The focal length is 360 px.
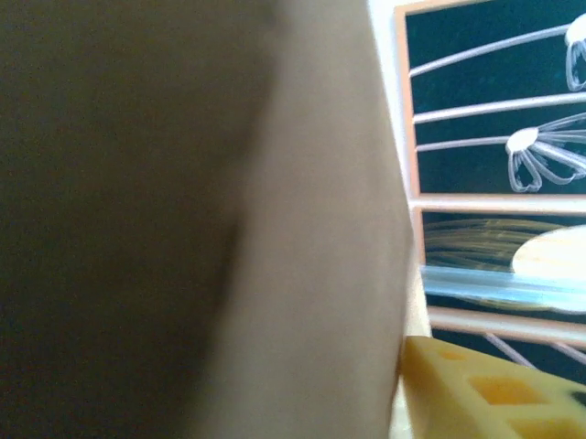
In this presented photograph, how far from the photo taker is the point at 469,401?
0.208ft

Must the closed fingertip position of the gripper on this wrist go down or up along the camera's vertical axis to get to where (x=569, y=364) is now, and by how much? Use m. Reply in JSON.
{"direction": "down", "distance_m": 0.226}

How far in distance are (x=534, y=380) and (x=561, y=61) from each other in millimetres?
445

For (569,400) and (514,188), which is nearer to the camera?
(569,400)

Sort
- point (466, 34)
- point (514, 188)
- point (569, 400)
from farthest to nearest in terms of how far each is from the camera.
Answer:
point (514, 188), point (466, 34), point (569, 400)

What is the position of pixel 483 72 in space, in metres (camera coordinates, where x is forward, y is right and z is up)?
(0.415, 0.223, 0.172)

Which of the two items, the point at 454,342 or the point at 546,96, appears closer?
the point at 546,96

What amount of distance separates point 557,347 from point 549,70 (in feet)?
1.757

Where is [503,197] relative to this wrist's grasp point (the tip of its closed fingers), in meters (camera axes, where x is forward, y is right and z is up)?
(0.474, 0.333, 0.073)

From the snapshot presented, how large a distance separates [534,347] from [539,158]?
0.400 meters

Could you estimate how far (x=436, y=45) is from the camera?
1.328 feet

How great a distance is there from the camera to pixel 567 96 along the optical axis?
41.1 cm

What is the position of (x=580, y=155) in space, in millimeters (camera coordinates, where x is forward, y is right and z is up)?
(469, 379, 87)

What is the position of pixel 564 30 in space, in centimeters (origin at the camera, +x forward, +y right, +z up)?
(35.9, 27.3, 19.1)

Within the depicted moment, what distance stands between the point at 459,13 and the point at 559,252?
49.0 centimetres

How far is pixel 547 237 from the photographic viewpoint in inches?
24.32

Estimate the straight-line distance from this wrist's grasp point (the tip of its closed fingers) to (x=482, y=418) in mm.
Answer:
46

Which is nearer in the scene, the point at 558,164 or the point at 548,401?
the point at 548,401

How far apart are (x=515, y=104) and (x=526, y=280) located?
0.445 m

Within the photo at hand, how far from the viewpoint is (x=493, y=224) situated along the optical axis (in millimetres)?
627

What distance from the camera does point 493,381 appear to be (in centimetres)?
7.2

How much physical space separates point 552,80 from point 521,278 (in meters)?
0.467

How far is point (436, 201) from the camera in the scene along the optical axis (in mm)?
621

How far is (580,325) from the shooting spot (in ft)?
2.235

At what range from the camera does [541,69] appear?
0.394 m

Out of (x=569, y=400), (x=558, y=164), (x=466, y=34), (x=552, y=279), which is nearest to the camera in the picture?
(x=569, y=400)

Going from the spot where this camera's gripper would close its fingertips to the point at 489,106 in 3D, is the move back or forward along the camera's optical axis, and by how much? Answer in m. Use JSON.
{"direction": "forward", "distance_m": 0.354}
